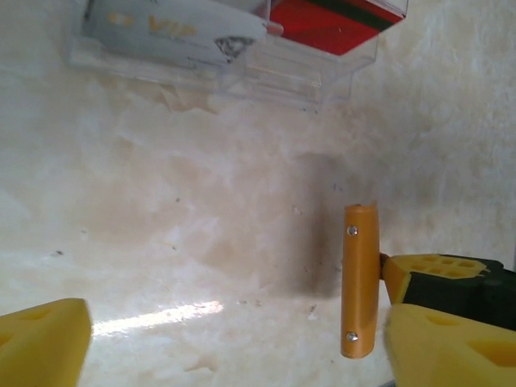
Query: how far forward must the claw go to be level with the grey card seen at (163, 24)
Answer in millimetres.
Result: Approx. 129 millimetres.
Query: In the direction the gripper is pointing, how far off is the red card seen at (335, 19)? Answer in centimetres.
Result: Roughly 17.3 centimetres ahead of the tips.
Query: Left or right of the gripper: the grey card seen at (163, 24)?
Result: Left for the grey card seen at (163, 24).
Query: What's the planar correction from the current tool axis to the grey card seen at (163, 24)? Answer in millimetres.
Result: Shift 39 millimetres to the left and 75 millimetres up.
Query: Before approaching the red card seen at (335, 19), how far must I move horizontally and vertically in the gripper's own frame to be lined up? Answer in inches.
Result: The in-plane displacement from the gripper axis to the red card seen at (335, 19) amounts to 2.4 inches to the right and 3.1 inches up.
